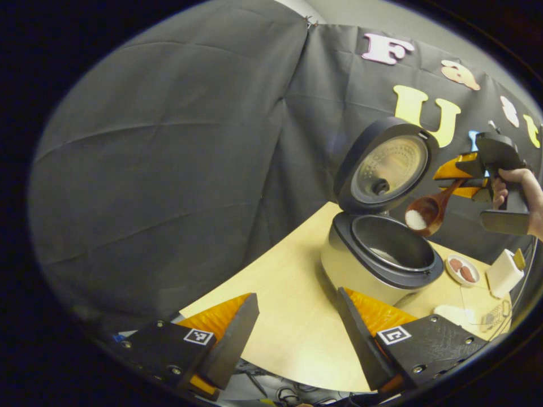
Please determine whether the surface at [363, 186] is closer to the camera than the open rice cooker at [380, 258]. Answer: No
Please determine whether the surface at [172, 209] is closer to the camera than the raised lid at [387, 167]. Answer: No
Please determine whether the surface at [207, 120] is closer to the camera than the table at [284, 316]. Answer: No
